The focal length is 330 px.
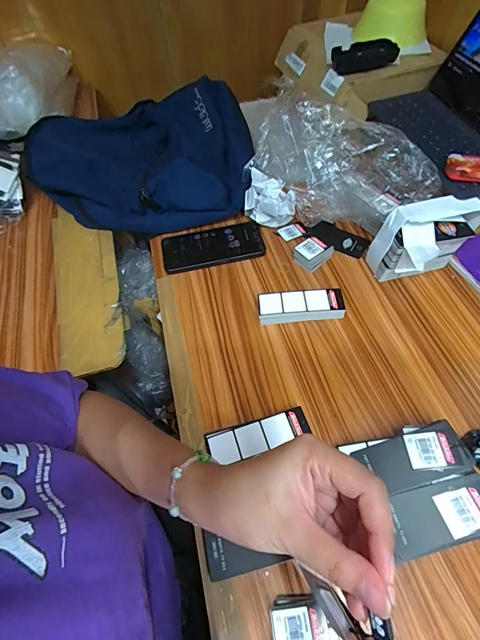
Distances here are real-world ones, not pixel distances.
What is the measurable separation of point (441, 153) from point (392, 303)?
0.245 meters

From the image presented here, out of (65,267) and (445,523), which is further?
(65,267)

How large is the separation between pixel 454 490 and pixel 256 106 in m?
0.861

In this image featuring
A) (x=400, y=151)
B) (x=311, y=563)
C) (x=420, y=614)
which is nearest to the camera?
(x=311, y=563)

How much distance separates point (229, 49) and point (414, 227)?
0.996 m

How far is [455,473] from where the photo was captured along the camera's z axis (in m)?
0.333

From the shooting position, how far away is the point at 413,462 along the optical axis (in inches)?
13.62

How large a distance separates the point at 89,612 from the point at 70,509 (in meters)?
0.060

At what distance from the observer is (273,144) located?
1.762 feet

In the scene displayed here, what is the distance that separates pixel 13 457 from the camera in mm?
203

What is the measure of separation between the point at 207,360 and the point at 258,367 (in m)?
0.071

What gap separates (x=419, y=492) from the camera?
335mm

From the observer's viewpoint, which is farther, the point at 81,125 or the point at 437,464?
the point at 81,125

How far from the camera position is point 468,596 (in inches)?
12.23

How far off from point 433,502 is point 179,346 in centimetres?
34.9

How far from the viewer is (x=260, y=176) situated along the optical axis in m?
0.559

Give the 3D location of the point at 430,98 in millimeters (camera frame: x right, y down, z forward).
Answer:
(335, -390, 574)

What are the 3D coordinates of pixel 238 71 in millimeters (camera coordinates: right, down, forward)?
(-5, -843, 1108)

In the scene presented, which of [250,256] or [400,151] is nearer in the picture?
[400,151]

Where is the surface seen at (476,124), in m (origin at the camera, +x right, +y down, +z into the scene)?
(0.376, -0.312, 0.520)

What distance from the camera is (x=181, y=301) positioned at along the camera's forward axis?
0.511m

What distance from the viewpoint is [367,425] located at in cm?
39.5

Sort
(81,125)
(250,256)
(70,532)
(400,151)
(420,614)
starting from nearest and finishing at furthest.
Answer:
1. (70,532)
2. (420,614)
3. (400,151)
4. (250,256)
5. (81,125)
